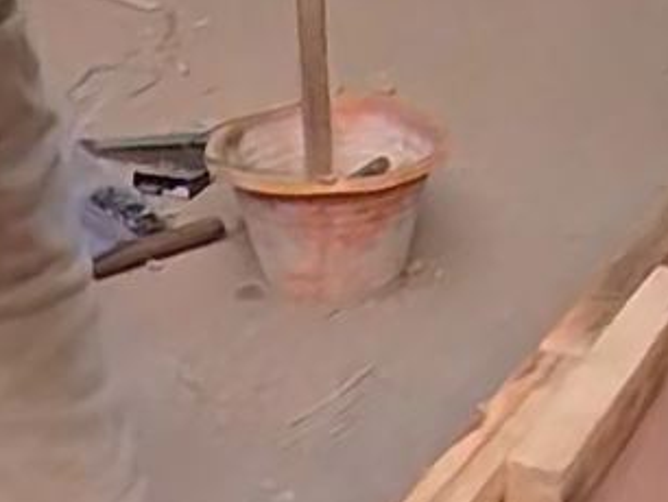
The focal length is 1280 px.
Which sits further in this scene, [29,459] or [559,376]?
[559,376]

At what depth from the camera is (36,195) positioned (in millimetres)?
412

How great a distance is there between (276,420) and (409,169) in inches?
12.92

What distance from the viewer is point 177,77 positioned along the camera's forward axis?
2.138m

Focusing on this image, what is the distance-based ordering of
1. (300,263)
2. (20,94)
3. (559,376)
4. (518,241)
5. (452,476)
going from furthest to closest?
(518,241) → (300,263) → (559,376) → (452,476) → (20,94)

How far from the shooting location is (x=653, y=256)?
1.080 meters

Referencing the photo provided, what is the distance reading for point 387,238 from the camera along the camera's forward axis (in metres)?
1.333

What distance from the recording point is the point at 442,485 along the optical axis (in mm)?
797

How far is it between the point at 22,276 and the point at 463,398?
0.936 metres

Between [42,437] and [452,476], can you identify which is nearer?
[42,437]

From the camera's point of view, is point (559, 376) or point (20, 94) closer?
point (20, 94)

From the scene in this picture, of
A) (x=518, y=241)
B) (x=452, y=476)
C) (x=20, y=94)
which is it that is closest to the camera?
(x=20, y=94)

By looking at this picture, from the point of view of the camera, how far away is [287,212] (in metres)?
1.276

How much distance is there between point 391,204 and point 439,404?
7.98 inches

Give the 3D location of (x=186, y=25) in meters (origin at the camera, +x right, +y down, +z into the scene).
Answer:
(-0.276, -0.423, 2.416)

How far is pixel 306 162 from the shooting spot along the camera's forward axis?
4.732ft

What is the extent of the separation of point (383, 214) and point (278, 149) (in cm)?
20.4

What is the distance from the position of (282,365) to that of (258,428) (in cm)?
7.2

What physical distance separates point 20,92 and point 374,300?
97.6 centimetres

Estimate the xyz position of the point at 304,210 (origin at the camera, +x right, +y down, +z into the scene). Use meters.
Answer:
(-0.029, -0.039, 1.258)

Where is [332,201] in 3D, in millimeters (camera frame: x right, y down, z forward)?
(-1, -47, 1256)

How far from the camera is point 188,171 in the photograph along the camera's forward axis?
1654 mm
